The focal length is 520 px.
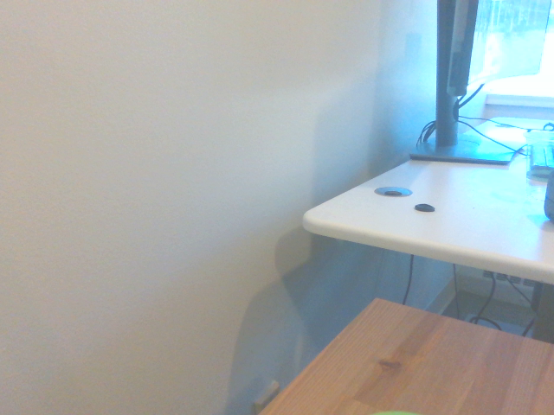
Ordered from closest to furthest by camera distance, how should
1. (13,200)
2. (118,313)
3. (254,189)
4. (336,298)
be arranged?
1. (13,200)
2. (118,313)
3. (254,189)
4. (336,298)

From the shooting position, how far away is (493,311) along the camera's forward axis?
1911 millimetres

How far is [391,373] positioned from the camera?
18.40 inches

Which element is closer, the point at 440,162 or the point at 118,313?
the point at 118,313

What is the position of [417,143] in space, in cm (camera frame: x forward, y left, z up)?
(128.1, -34.9, 17.1)

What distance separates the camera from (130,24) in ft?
1.817

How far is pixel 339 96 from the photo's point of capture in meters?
0.983

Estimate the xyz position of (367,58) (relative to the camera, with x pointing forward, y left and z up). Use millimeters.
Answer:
(1053, -186, 312)

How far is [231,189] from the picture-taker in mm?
756

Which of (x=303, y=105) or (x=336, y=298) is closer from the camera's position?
(x=303, y=105)

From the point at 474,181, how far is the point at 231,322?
536 mm

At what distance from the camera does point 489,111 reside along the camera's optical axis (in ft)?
6.349

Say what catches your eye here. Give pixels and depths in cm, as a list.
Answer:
- white desk [434, 225]: 77.5 cm

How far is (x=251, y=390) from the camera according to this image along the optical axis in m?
0.910

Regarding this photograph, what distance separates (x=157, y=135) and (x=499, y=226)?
0.502 metres

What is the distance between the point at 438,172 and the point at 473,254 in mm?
412

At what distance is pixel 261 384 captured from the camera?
93.8 cm

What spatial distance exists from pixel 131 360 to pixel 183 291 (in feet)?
0.358
